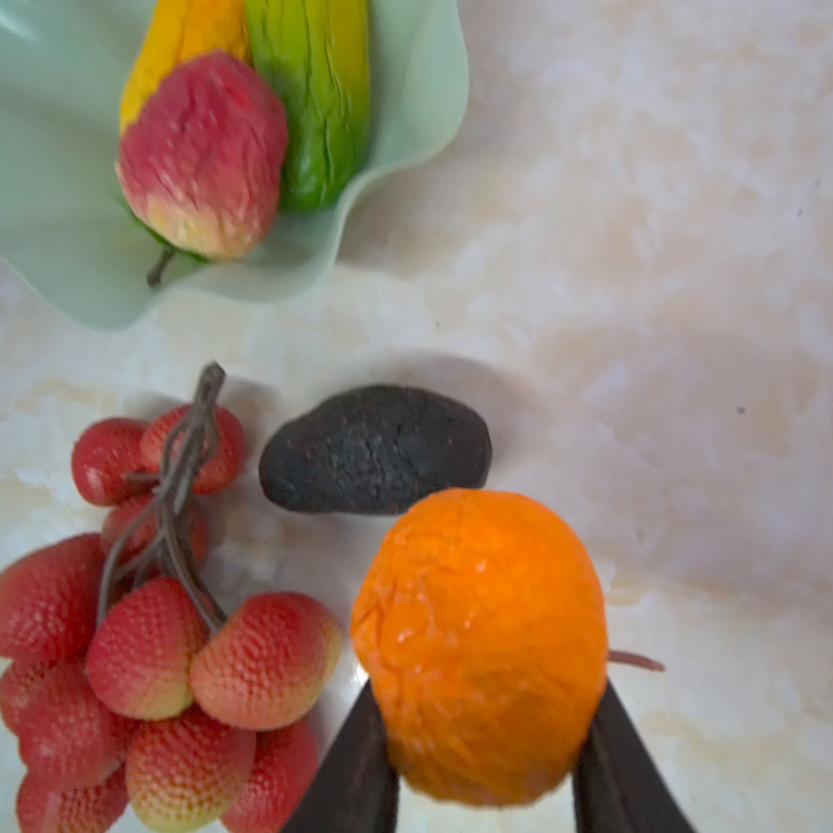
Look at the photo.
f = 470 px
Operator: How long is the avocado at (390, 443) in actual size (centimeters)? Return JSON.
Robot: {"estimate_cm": 8.8}
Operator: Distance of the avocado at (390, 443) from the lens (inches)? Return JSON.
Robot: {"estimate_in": 6.4}
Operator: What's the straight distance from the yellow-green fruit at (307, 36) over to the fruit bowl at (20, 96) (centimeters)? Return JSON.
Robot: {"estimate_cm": 13.4}
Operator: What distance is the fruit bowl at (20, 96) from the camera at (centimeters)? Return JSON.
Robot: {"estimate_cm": 20.4}
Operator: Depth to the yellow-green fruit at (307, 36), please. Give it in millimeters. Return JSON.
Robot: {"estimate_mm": 184}
